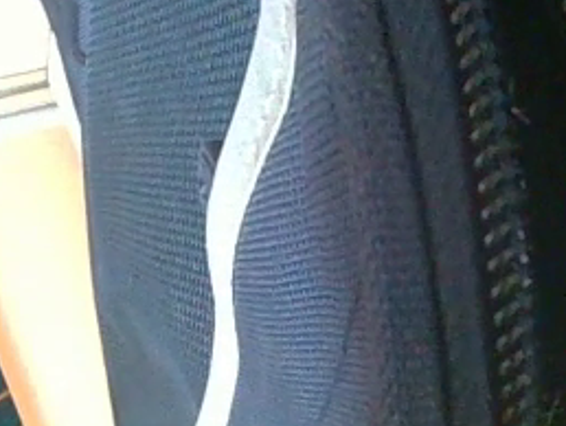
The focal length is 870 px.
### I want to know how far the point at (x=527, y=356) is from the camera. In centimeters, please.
It's 6 cm away.

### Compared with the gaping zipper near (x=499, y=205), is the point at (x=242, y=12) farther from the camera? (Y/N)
Y

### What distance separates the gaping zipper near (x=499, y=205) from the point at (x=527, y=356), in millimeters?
Straight line: 12 mm.

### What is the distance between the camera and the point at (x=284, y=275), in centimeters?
About 9 cm from the camera.

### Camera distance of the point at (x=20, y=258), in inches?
I'd say 30 in.

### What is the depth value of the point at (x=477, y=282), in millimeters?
63 mm from the camera.

